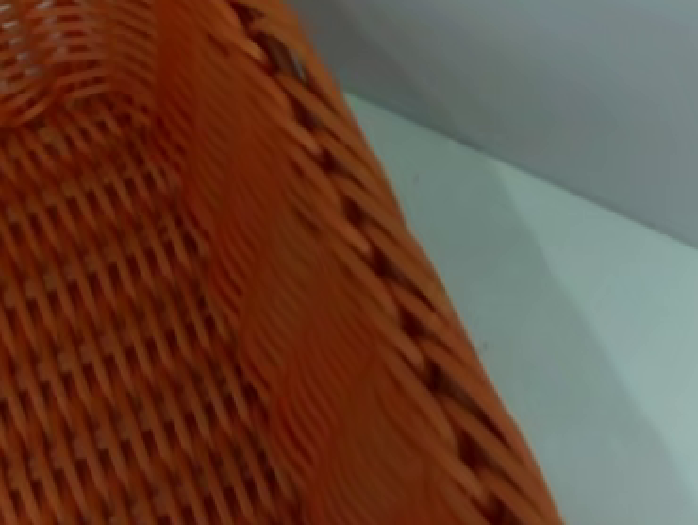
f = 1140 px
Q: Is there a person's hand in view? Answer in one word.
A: No
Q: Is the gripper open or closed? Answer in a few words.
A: No gripper is visible
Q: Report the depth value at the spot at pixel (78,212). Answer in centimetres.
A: Its depth is about 31.4 centimeters.
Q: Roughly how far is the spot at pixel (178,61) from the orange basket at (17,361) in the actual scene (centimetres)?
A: ~8.8 centimeters
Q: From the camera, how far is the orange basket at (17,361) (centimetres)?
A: It's 29.4 centimeters away.
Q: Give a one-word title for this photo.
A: Basket
